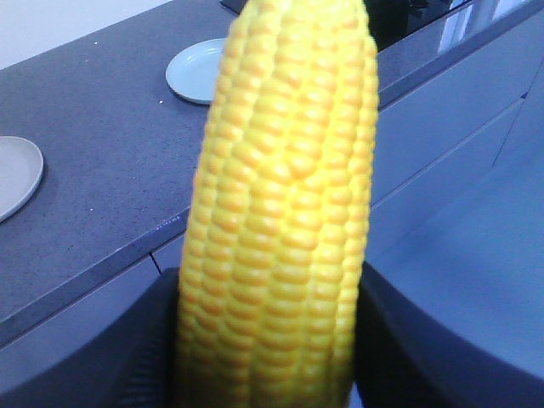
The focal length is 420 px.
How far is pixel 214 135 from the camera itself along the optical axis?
99 millimetres

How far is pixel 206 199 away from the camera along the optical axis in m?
0.098

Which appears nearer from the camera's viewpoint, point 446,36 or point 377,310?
point 377,310

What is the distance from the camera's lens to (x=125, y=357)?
7.5cm

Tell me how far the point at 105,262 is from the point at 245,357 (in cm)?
54.3

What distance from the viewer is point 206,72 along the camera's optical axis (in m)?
0.824

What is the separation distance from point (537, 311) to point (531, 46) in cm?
75.3

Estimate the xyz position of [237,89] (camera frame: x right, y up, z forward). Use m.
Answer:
(-0.006, 0.023, 0.096)

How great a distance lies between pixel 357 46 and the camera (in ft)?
0.322

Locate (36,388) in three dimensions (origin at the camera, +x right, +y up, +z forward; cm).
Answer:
(-3.5, -3.1, 6.5)

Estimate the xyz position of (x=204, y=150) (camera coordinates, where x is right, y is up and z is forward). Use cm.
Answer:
(-1.4, 0.9, 10.2)

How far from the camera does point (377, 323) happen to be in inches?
3.53

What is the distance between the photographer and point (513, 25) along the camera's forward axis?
91.6cm

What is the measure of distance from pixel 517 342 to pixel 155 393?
1.425 m

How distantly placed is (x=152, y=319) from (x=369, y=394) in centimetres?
5.3

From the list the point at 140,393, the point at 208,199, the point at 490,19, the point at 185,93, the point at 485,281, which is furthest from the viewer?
the point at 485,281

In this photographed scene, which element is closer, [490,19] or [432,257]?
[490,19]

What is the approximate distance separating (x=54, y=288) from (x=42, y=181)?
22.2cm

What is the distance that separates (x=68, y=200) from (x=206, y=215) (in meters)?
0.614

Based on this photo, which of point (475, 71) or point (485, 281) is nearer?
point (475, 71)

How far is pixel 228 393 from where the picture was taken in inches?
3.68

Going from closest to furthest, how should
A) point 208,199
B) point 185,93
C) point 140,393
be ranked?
point 140,393 < point 208,199 < point 185,93

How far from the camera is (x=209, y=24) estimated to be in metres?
0.967
